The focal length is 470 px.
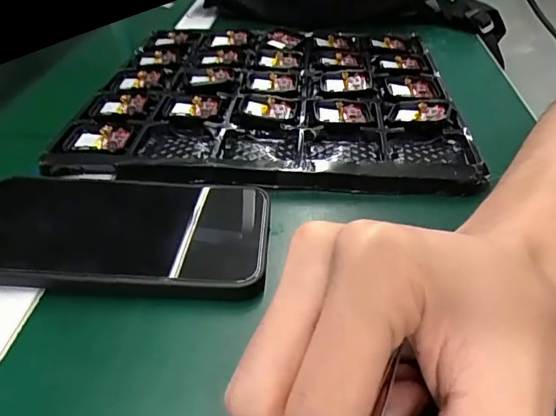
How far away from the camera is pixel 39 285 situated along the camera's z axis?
0.23 meters

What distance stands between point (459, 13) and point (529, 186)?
0.35 m

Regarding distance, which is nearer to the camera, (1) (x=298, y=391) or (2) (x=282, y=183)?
(1) (x=298, y=391)

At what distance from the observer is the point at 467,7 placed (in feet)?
1.67

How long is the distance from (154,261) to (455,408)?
152 millimetres

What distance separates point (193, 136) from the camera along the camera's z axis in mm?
337

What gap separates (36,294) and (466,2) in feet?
1.68

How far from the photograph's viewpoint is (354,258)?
0.13 metres

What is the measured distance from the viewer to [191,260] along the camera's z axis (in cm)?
30.4

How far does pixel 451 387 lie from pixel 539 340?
0.103 ft

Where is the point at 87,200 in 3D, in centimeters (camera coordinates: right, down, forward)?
(-10.7, -0.4, 26.2)

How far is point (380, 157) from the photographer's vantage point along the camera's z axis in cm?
31.6

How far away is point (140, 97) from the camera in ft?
1.23

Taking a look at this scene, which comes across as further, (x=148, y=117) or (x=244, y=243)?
(x=148, y=117)

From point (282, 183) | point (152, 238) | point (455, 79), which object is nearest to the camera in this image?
point (152, 238)

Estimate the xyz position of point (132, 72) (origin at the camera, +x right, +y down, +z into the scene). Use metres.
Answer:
(-0.130, -0.121, 0.418)

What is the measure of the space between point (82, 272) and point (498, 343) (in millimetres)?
180

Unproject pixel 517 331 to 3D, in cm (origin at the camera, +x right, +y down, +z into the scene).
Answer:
(6.9, 3.6, 13.5)

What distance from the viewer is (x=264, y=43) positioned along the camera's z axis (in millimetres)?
468

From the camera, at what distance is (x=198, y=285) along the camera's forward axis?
22.1 centimetres

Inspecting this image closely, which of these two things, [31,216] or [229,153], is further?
[229,153]

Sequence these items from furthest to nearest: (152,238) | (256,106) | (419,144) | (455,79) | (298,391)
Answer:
1. (455,79)
2. (256,106)
3. (419,144)
4. (152,238)
5. (298,391)
